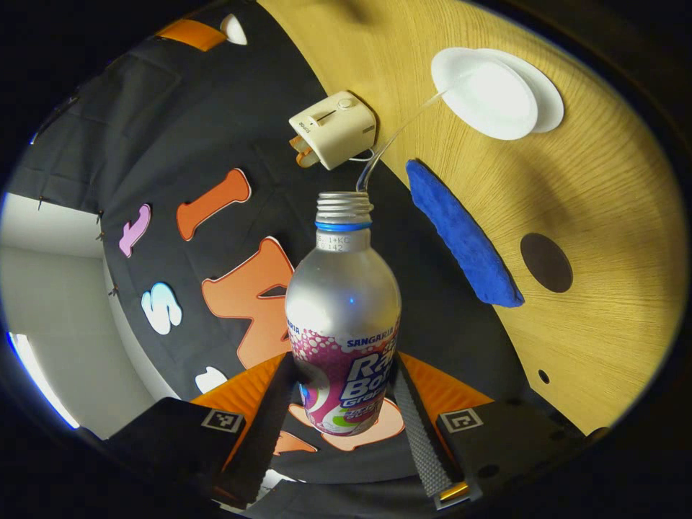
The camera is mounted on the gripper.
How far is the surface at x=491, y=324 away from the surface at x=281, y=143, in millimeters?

I'd say 798 mm.

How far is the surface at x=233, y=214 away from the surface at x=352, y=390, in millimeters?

I'd say 652 mm.

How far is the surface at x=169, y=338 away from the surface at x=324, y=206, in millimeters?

I'd say 1012 mm.

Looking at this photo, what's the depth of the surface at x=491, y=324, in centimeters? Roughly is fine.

That's 50 cm.

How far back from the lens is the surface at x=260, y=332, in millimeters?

Somewhere near 603 mm.

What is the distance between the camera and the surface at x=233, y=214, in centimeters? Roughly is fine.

Maybe 61 cm.

